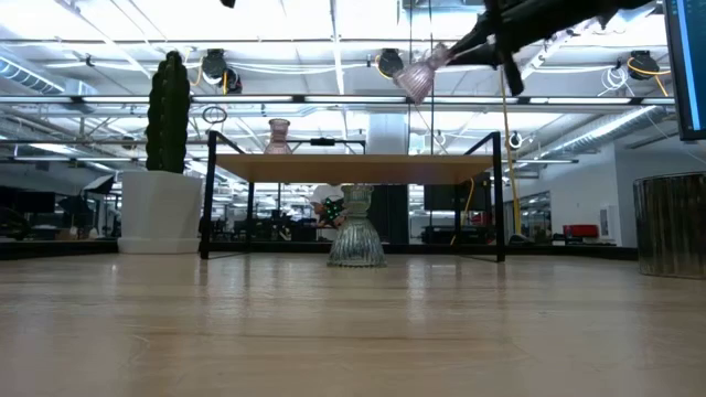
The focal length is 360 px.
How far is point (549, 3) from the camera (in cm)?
47.5
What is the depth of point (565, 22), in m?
0.481
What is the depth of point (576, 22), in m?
0.483
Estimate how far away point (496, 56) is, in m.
0.536
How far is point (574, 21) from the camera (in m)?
0.480
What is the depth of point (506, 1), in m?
0.540
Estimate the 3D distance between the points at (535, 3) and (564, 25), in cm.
4.9
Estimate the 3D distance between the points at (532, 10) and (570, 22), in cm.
5.3
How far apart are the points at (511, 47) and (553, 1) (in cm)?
7.1
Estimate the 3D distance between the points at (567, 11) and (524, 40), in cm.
5.7
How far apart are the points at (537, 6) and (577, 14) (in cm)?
5.2
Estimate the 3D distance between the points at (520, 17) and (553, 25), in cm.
4.5
